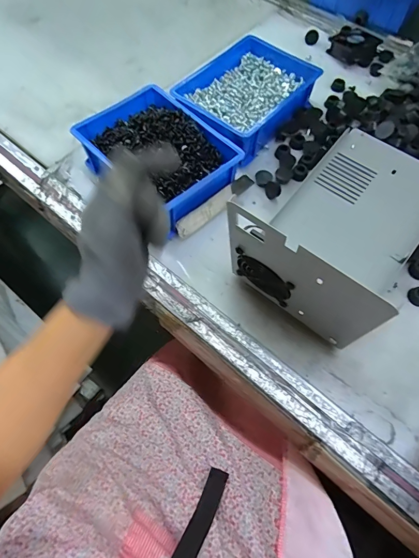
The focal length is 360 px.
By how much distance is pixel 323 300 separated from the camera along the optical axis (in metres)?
0.379

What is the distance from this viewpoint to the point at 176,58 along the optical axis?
2.208 ft

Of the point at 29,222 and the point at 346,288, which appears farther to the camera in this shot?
the point at 29,222

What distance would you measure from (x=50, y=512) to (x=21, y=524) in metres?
0.030

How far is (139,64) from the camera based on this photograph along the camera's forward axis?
659 millimetres

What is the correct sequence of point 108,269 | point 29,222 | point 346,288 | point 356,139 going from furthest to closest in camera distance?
point 29,222 → point 356,139 → point 346,288 → point 108,269

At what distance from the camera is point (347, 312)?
375 mm

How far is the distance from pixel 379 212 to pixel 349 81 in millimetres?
309

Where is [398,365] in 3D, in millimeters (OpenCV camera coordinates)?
(208, 95, 391)

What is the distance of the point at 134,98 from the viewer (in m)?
0.508

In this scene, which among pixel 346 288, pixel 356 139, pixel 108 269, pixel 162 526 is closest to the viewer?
pixel 108 269

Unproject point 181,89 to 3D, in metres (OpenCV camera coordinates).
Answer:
(-0.040, -0.277, 0.518)

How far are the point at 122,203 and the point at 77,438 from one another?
1.200ft

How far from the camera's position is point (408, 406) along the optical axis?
374 millimetres

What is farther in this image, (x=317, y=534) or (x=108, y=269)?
(x=317, y=534)

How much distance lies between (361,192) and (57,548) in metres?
0.545

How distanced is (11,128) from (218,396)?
21.24 inches

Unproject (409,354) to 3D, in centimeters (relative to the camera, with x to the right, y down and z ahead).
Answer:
(22.3, 8.4, 39.5)

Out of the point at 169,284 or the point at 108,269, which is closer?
the point at 108,269

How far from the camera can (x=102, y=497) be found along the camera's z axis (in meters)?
0.404

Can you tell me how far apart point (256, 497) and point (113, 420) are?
216 millimetres

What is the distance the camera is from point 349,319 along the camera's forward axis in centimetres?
37.5

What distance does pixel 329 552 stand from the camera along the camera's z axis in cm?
39.1
